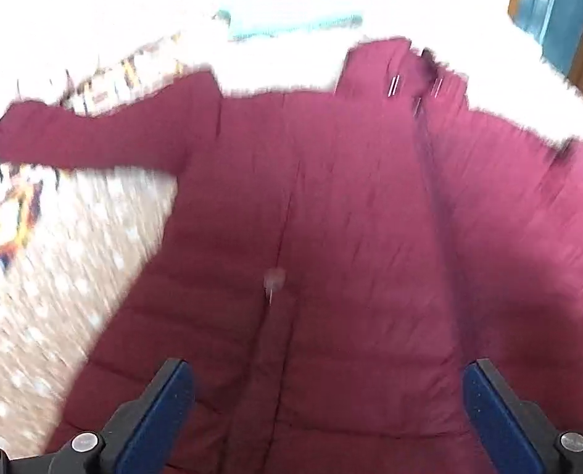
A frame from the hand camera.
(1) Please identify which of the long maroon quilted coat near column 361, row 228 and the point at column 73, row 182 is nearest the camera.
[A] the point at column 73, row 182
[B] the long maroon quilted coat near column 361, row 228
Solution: [B]
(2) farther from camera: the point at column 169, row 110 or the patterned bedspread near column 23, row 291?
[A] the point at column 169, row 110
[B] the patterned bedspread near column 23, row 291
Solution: [A]
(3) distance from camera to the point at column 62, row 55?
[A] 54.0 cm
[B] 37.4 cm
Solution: [A]
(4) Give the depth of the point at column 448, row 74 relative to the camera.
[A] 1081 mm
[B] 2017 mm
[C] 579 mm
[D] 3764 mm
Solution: [C]
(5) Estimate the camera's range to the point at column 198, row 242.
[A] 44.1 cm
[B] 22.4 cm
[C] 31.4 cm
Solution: [C]
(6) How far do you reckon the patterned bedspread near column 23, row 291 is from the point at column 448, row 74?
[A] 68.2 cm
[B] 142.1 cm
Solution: [A]
